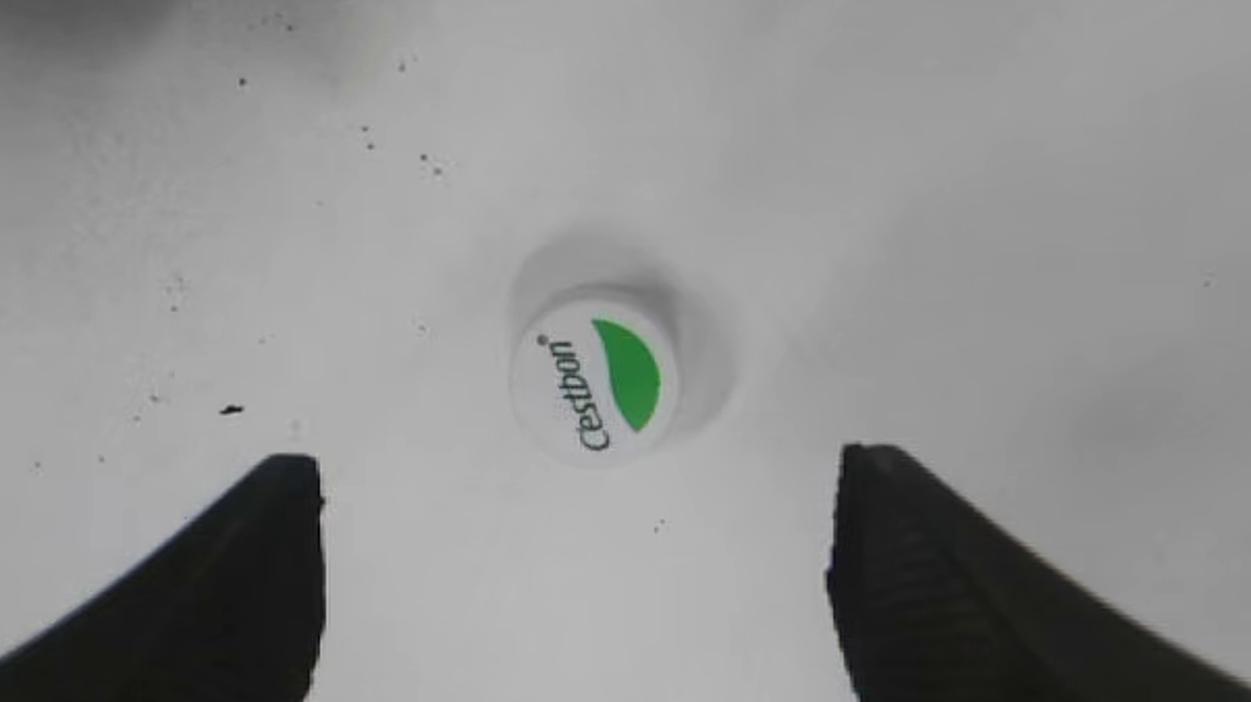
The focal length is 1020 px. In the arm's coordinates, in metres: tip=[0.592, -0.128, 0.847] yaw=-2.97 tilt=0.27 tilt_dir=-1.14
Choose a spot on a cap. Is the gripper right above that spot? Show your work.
Cap: at (597, 372)
Spot straight below the gripper: (598, 409)
Offset right in the picture ≈ 0.000 m
Offset up in the picture ≈ 0.006 m
Picture right, in the arm's axes = (cos(yaw), sin(yaw)) = (cos(-2.97), sin(-2.97)) = (-0.985, -0.171)
Picture up, in the arm's axes = (-sin(yaw), cos(yaw)) = (0.171, -0.985)
Move = offset right * picture right + offset up * picture up = 0.000 * (-0.985, -0.171) + 0.006 * (0.171, -0.985) = (0.001, -0.006) m
Goal = tip + move = (0.592, -0.128) + (0.001, -0.006) = (0.593, -0.134) m
Distance to move = sqrt(0.001^2 + (-0.006)^2) = 0.006 m
Lined up (within 0.02 m)? 0.006 < 0.02, so yes
